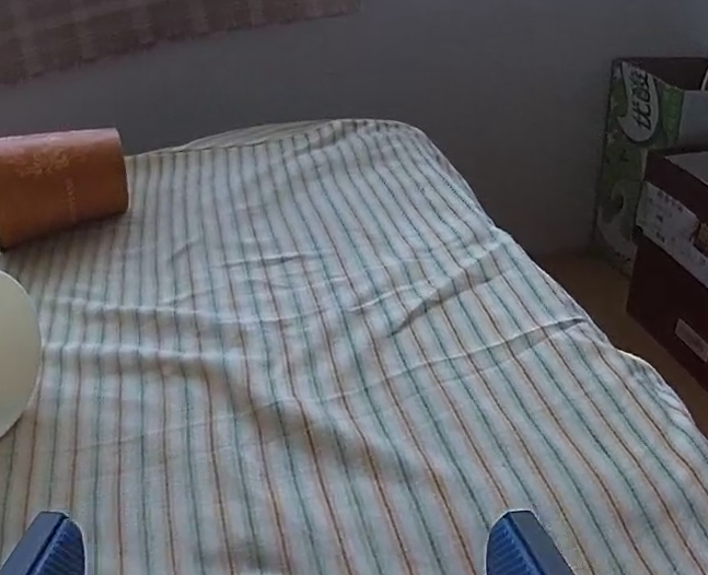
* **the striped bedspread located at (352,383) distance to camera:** 26.3 cm.
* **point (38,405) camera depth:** 25.9 cm.
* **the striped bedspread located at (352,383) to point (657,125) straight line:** 53.9 cm.
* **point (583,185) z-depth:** 76.8 cm.
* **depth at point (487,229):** 35.8 cm.
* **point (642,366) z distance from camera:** 28.3 cm.
